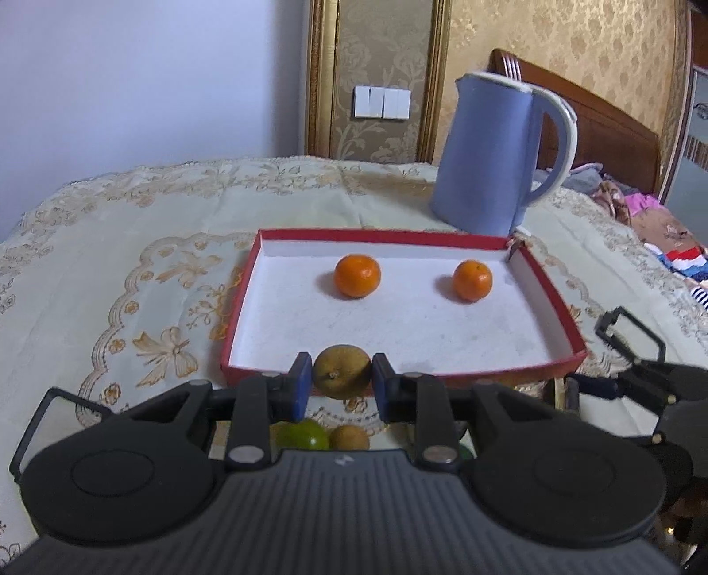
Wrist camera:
The blue kettle @ (486, 160) is how far from the brownish-green round fruit @ (342, 371)? Use centimeters.
about 38.6 centimeters
Where along the depth axis is the blue kettle @ (486, 160), counting from the camera? Use centimeters.
about 40.3 centimeters
Of the brownish-green round fruit @ (342, 371) and the red tray @ (549, 288), which sits deeper in the scene?
the red tray
Judging by depth only, is the point at (141, 152) nearer to the viewer than the point at (431, 485)? Yes or no?
no
